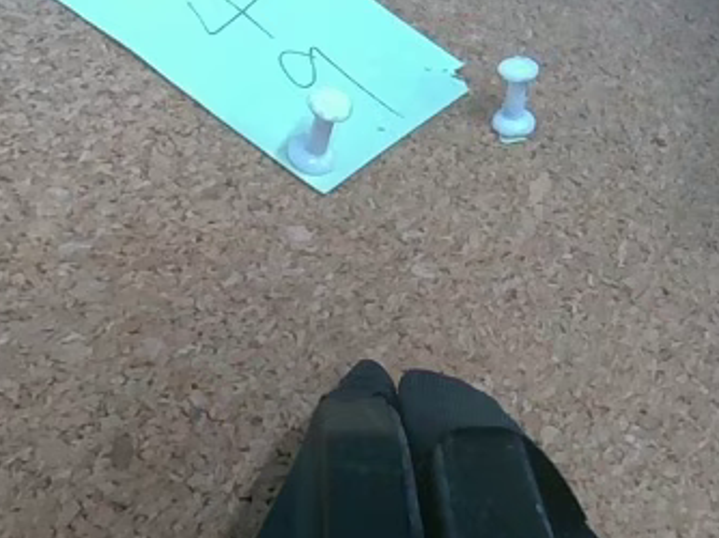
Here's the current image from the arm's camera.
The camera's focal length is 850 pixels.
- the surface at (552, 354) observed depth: 122mm
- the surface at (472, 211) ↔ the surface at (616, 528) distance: 54mm
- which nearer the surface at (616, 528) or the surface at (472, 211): the surface at (616, 528)
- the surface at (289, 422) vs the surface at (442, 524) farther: the surface at (289, 422)
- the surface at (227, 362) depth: 105mm
